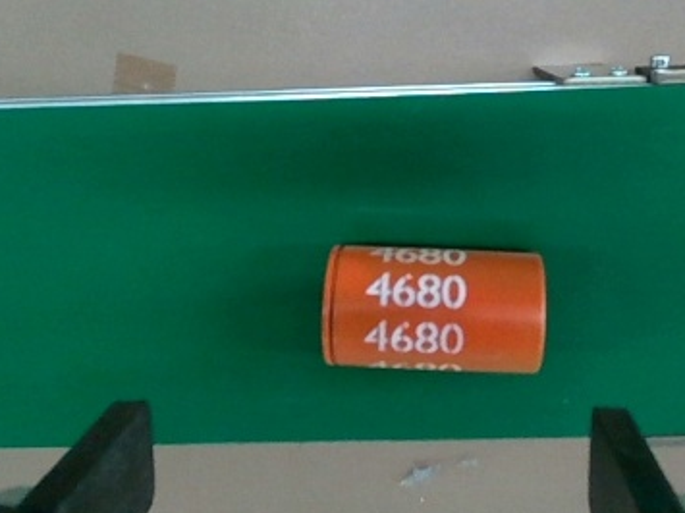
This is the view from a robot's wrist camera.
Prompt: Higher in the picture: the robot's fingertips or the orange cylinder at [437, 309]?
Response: the orange cylinder at [437, 309]

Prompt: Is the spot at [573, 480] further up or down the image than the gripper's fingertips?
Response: down

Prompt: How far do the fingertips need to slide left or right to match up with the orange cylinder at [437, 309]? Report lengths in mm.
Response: 15 to the right

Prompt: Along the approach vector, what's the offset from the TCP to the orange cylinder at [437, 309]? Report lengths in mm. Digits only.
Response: 101

